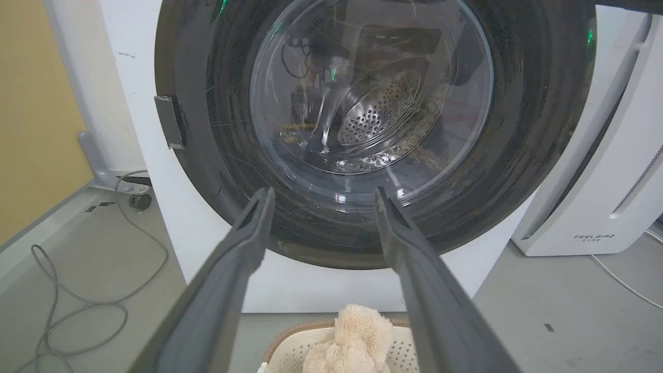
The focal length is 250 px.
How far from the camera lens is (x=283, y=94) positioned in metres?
0.34

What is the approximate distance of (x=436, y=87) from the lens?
355mm

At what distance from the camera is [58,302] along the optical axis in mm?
567

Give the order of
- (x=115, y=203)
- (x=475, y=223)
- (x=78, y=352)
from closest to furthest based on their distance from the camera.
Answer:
(x=475, y=223) < (x=78, y=352) < (x=115, y=203)

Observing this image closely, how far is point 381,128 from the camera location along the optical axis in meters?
0.40

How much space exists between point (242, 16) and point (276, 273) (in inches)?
16.15

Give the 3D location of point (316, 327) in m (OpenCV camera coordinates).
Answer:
(-0.019, 0.244, 0.412)

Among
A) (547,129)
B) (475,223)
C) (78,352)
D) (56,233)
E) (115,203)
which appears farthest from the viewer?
(115,203)

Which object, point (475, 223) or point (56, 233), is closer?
point (475, 223)

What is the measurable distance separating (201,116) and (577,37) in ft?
1.35

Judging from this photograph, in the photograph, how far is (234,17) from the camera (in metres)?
0.26

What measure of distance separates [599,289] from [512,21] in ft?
2.82

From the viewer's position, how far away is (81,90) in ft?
2.55

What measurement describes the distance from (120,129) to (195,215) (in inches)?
28.25

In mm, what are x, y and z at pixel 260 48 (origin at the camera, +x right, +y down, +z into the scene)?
(-79, -154, 298)

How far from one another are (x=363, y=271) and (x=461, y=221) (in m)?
0.21

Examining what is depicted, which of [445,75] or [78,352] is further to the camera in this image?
[78,352]

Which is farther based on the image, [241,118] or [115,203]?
[115,203]

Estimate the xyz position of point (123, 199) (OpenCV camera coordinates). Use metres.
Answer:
(-0.748, 0.074, 0.910)

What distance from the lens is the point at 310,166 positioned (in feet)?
1.31

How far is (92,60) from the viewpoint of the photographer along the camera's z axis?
740 millimetres

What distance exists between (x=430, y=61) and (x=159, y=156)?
389 mm

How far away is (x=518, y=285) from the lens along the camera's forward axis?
680 millimetres
